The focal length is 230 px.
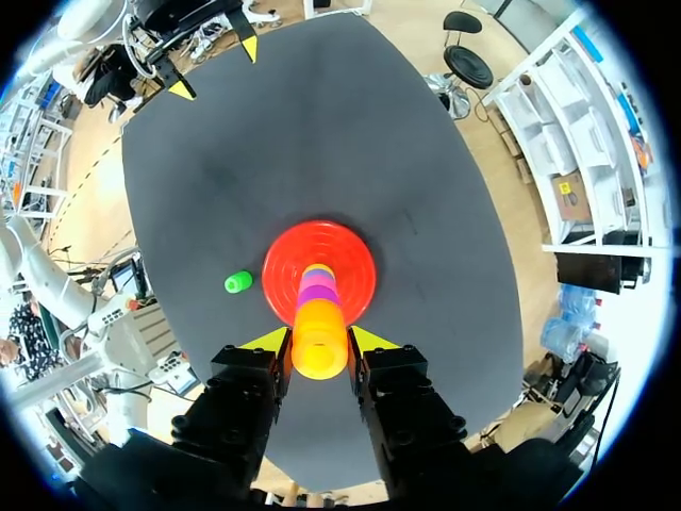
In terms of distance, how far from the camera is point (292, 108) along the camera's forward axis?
338 millimetres

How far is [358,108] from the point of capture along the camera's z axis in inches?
13.19

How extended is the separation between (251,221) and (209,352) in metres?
0.262

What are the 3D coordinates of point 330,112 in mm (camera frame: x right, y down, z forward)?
(4, -234, 336)

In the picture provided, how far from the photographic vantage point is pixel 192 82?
33.9cm

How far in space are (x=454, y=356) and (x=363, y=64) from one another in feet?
1.941

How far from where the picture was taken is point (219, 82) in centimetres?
33.8

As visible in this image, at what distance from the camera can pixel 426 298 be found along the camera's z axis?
34.0cm

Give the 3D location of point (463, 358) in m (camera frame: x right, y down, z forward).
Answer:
(0.261, 0.211, 0.339)

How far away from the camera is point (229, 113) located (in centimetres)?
34.0

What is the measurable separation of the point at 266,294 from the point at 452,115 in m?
1.421

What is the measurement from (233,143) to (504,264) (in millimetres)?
551

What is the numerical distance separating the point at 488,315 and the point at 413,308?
6.75 inches

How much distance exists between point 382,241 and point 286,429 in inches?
16.56

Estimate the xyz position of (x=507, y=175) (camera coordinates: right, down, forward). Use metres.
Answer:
(1.135, -0.467, 1.033)

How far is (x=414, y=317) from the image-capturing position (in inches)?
13.42

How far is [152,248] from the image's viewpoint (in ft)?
1.148

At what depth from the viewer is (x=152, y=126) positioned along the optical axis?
1.125 feet
